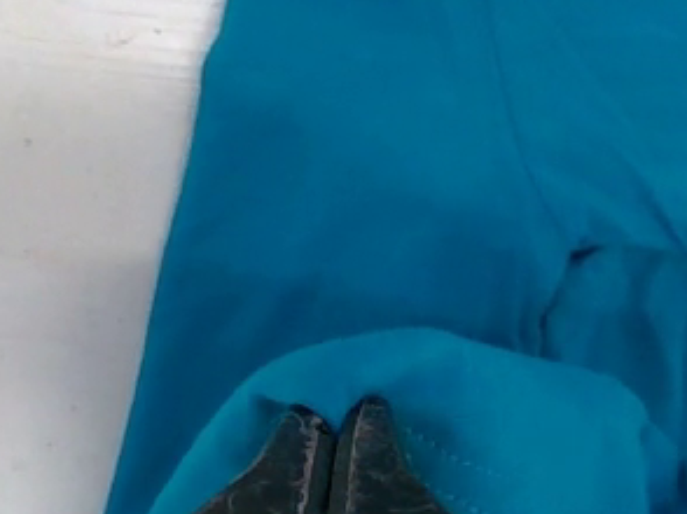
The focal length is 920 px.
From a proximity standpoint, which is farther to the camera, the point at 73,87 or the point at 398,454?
the point at 73,87

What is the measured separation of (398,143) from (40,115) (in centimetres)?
9.6

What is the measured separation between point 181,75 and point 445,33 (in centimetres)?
7.2

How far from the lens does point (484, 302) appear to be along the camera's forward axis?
262mm

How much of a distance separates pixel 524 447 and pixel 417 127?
11.3 cm

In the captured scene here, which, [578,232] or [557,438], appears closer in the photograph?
[557,438]

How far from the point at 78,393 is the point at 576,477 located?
146 mm

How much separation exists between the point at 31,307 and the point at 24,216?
0.081 feet

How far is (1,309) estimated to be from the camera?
0.829ft

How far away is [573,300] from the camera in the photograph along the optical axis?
26.6 cm

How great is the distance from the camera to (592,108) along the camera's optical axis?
0.852 ft

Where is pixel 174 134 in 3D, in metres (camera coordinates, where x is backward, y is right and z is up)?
(-0.253, -0.046, 0.033)

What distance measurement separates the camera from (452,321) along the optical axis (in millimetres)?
263

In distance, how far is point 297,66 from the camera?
0.821 feet

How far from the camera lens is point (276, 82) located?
0.250 m

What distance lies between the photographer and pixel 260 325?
0.258 metres

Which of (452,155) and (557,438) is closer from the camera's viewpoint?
(557,438)

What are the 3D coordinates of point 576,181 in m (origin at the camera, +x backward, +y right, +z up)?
(-0.261, 0.066, 0.021)

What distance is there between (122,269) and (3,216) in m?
0.034

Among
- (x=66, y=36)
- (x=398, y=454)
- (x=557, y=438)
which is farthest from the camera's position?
(x=66, y=36)

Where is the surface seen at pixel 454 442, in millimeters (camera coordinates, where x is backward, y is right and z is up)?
(-159, 19, -33)

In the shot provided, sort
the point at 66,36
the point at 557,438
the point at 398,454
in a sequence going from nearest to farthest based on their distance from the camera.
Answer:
the point at 398,454 → the point at 557,438 → the point at 66,36

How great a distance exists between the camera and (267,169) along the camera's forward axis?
0.832 feet
